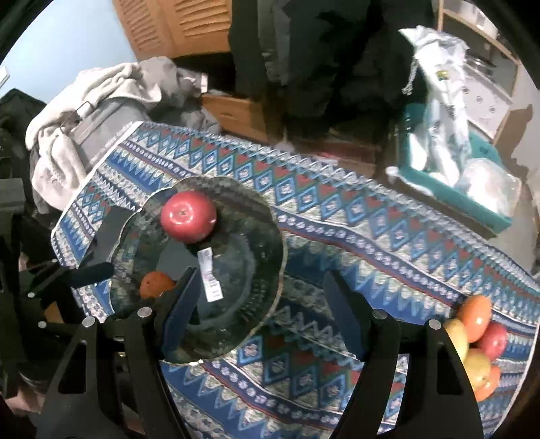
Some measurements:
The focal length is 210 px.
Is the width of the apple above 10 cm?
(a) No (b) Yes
a
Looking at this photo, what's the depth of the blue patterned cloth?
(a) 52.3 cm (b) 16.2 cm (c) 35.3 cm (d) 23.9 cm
d
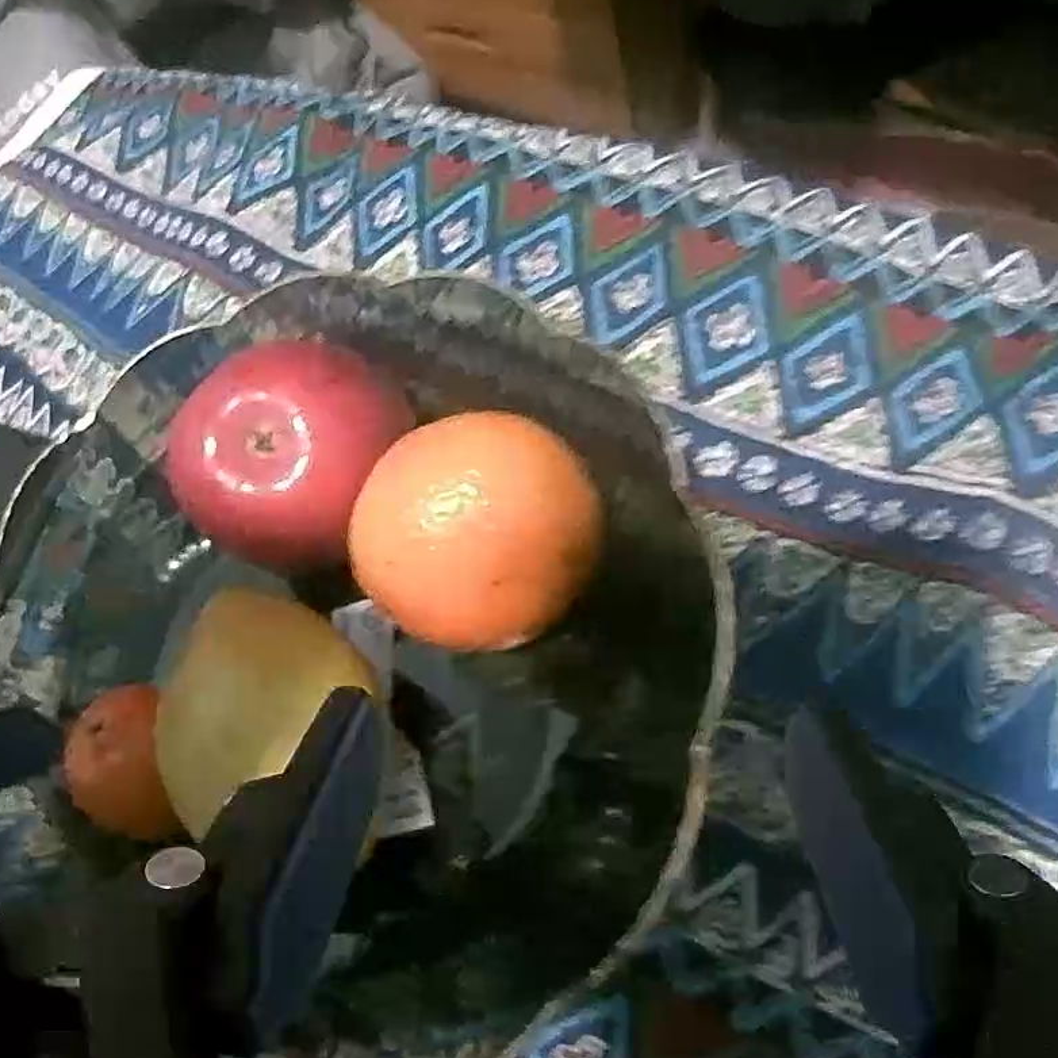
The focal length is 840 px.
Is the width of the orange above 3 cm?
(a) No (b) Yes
b
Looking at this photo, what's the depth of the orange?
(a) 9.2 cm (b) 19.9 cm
b
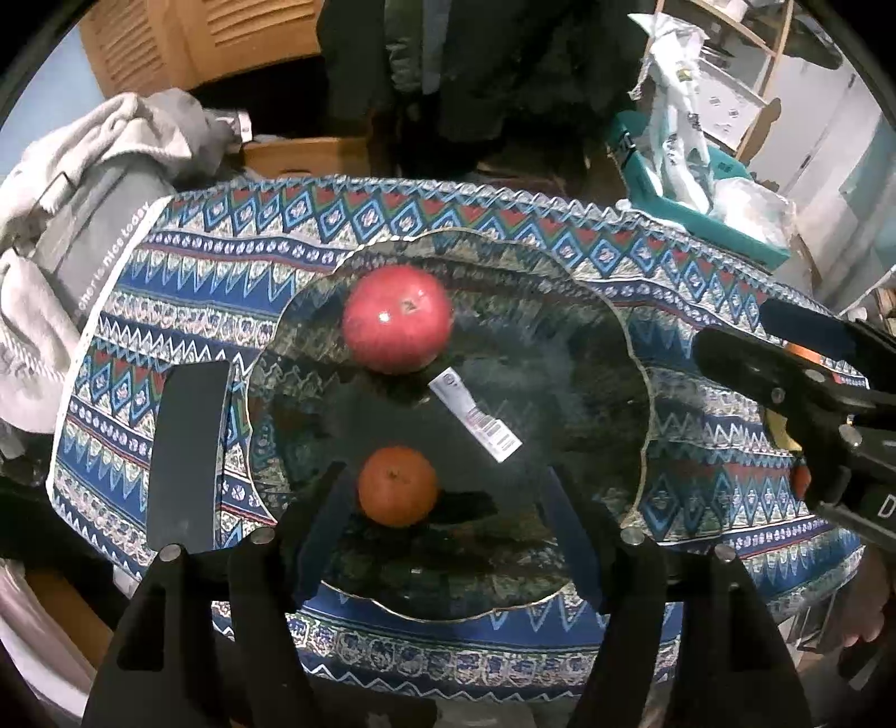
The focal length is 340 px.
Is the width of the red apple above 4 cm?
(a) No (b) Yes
b
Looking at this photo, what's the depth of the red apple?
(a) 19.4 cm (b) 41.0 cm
a
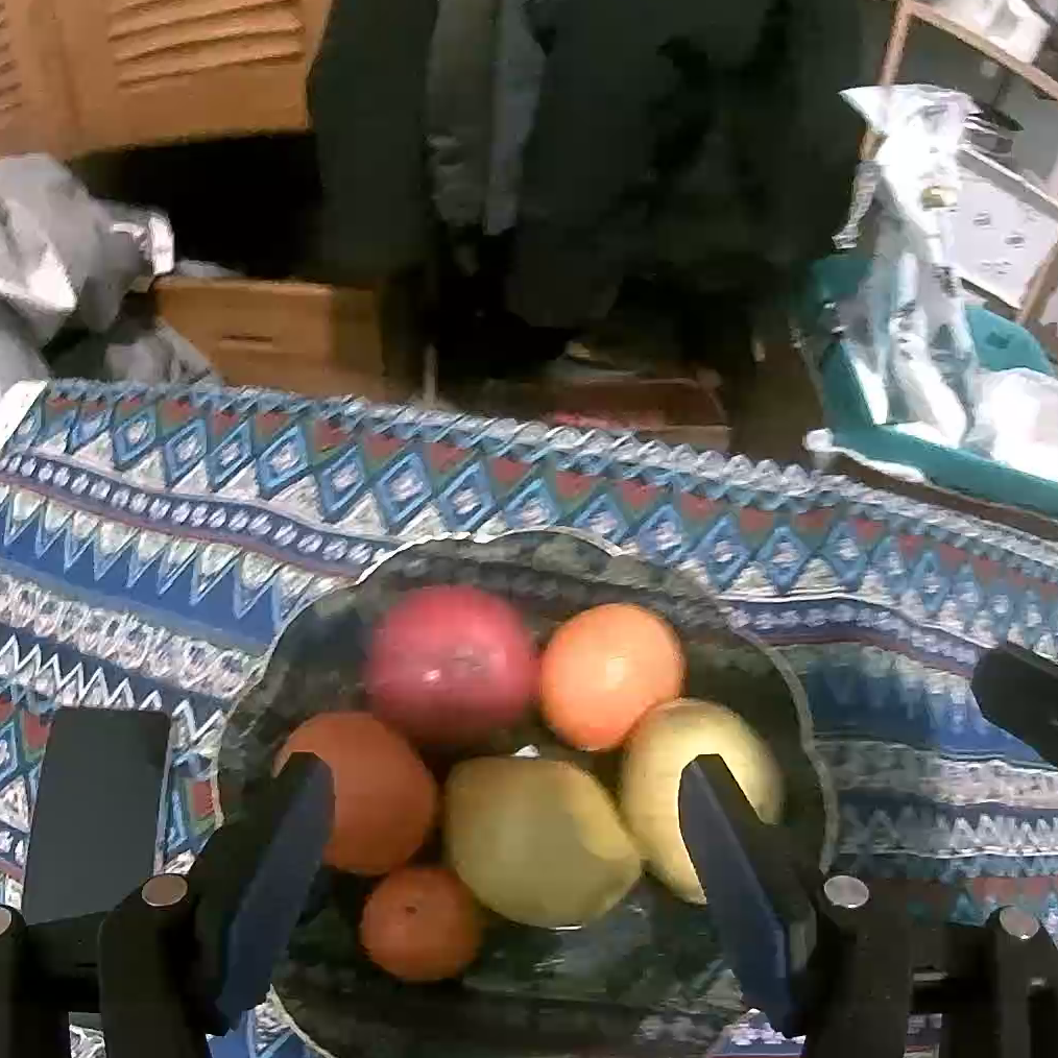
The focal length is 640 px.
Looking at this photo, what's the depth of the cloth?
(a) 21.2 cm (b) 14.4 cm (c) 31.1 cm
c
